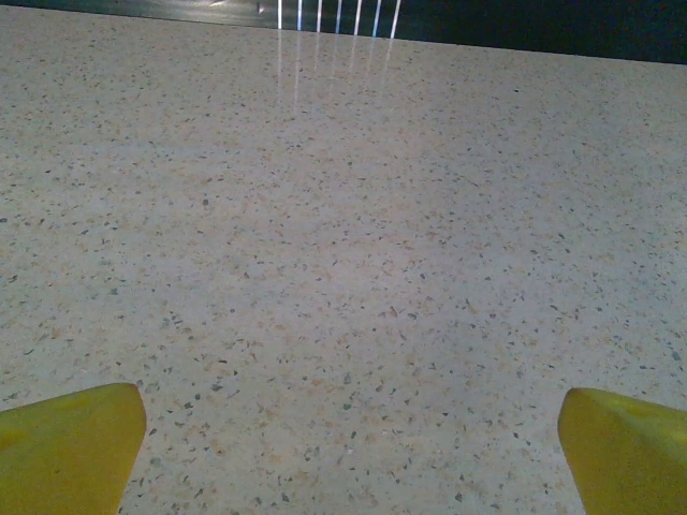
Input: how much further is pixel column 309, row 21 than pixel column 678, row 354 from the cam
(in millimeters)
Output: ~190 millimetres
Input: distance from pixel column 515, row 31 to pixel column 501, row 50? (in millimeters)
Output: ~23 millimetres
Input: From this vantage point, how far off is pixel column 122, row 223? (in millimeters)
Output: ~219 millimetres
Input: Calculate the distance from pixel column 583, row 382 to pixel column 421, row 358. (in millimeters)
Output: ~75 millimetres
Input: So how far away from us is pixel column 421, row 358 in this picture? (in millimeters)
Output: ~188 millimetres
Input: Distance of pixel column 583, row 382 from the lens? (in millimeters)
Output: ~189 millimetres
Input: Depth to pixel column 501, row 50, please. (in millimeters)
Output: ~424 millimetres
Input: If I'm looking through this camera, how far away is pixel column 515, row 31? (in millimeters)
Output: ~422 millimetres
